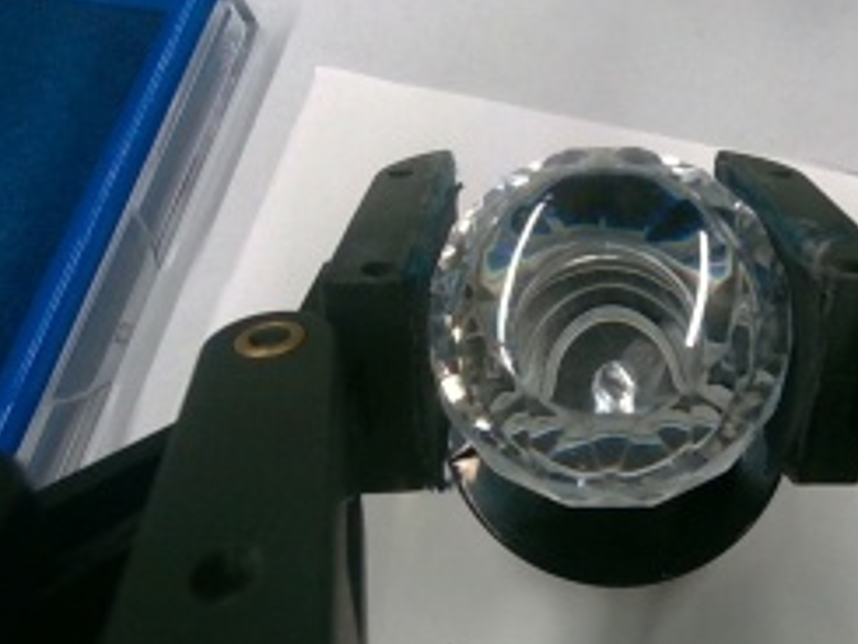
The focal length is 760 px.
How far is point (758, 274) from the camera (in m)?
0.09
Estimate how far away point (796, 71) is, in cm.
14.8
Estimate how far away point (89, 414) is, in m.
0.13
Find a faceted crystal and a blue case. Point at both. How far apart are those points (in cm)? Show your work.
Faceted crystal: at (611, 327), depth ≈ 9.6 cm
Blue case: at (19, 71), depth ≈ 14.5 cm
Offset across the image ≈ 11.8 cm
Depth offset = 14.5 - 9.6 = 4.9 cm
Distance = √(offset across the image² + depth offset²) = √(11.8² + 4.9²) = 12.8 cm
